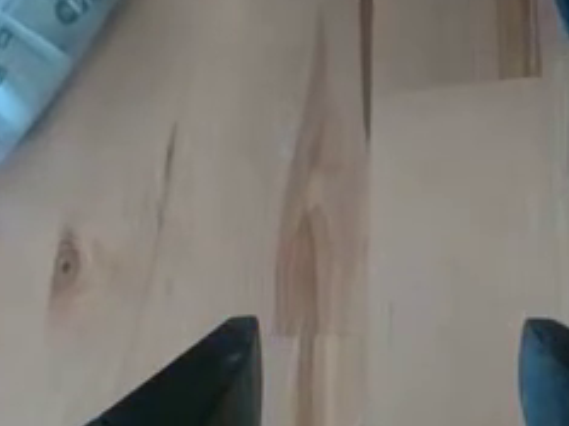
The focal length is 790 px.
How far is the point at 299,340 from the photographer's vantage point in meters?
0.187

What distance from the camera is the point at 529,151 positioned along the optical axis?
18.5 cm

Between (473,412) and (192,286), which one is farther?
(192,286)

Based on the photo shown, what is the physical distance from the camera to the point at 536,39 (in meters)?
0.195

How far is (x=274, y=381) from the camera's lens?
18.6 centimetres

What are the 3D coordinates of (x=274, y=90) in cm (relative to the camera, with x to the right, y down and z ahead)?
(-0.2, -3.3, 21.4)

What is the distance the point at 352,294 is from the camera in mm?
187

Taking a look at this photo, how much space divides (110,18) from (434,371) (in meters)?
0.144

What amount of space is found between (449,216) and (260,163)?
52mm

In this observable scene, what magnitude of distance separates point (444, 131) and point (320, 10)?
5.2cm

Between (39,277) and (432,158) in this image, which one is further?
(39,277)

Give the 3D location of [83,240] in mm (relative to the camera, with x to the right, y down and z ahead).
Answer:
(-54, 8, 216)

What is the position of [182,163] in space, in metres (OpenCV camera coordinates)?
(-0.027, -0.013, 0.215)

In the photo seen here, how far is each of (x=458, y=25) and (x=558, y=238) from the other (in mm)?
63

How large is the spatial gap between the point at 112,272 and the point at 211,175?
0.120 ft

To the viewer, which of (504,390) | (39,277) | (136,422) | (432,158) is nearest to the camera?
(136,422)

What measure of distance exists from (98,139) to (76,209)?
0.84 inches

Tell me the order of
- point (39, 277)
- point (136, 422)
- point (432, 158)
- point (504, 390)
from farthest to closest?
point (39, 277) > point (432, 158) > point (504, 390) > point (136, 422)

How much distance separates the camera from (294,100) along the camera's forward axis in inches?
8.30

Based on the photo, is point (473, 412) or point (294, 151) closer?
point (473, 412)

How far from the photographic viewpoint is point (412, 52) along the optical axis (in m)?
0.205

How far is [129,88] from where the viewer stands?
0.230 meters

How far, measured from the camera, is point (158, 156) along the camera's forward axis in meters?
0.218
